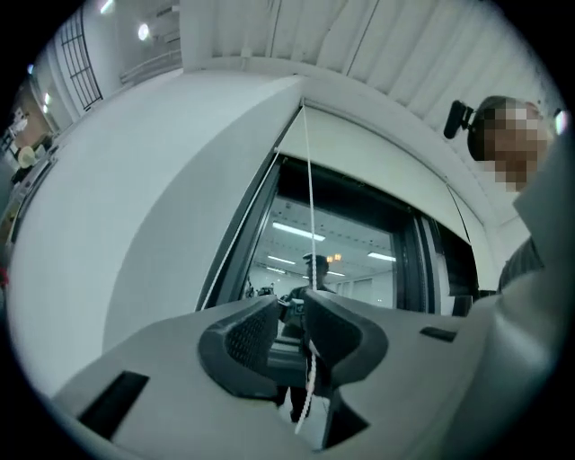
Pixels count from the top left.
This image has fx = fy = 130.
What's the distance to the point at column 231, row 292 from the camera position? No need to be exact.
Approx. 336 millimeters.
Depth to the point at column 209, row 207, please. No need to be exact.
Approx. 251 millimeters.
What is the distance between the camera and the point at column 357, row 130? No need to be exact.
Approx. 759 millimeters.
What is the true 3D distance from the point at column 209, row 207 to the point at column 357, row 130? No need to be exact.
Approx. 1044 millimeters.
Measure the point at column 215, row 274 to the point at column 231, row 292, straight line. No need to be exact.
Approx. 66 millimeters.
